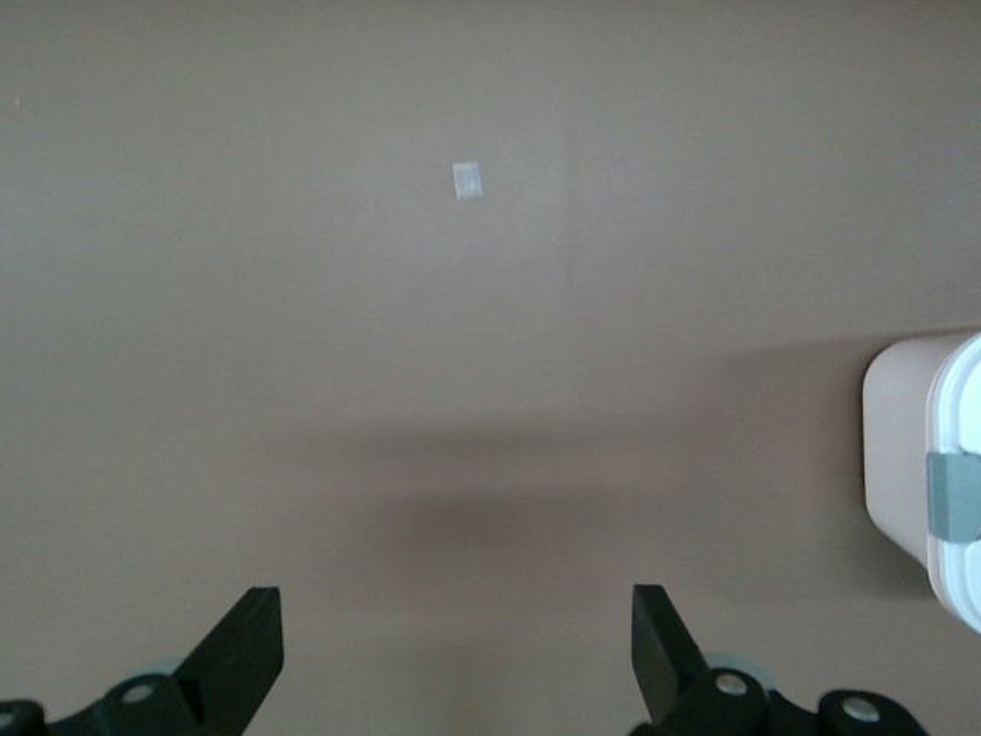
Question: The gripper tips — how far from the grey clip?
[A] 215 mm
[B] 413 mm
[C] 112 mm
Answer: [B]

